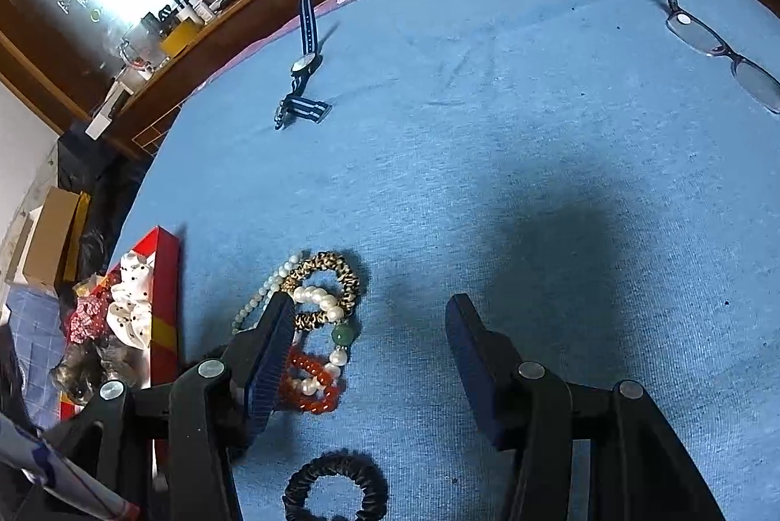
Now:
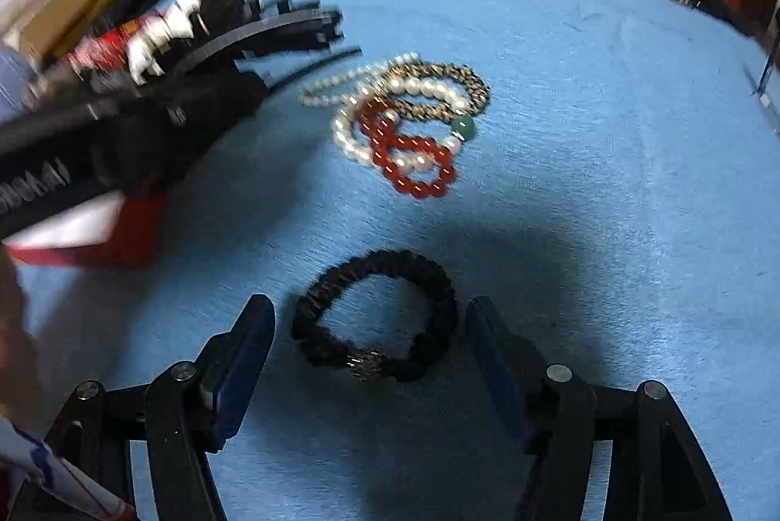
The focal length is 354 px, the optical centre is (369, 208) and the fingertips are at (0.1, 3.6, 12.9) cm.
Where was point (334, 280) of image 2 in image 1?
[298, 484]
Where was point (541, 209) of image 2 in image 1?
[426, 381]
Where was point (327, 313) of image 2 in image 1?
[303, 504]
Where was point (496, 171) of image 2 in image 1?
[382, 357]
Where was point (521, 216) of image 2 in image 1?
[409, 396]
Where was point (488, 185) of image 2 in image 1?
[377, 374]
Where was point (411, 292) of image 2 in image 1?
[346, 482]
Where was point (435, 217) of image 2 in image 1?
[343, 420]
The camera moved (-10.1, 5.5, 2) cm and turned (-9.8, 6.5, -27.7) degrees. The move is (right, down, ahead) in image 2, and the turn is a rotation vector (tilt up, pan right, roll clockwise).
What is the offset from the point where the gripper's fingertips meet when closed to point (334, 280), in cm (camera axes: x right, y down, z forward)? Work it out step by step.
In image 1: (298, 484)
Lens distortion: too large to triangulate
Depth ~ 13.7 cm
Right of the camera = (x - centre x) * depth / focal length = (334 - 369) * 13.7 / 354 = -1.4 cm
Down from the camera = (y - centre y) * depth / focal length = (280 - 208) * 13.7 / 354 = 2.8 cm
Offset = (right, down, depth) - fingertips = (-1.4, 2.8, 13.7) - (0.1, 3.6, 12.9) = (-1.5, -0.8, 0.8) cm
Would closing now pinch that exact spot? maybe
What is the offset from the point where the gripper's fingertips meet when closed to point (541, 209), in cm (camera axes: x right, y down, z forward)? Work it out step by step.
In image 1: (426, 381)
Lens distortion: too large to triangulate
Depth ~ 14.4 cm
Right of the camera ~ 7.6 cm
Down from the camera ~ 0.0 cm
Offset = (right, down, depth) - fingertips = (7.6, 0.0, 14.4) - (0.1, 3.6, 12.9) = (7.5, -3.6, 1.5) cm
Would closing now pinch that exact spot? no
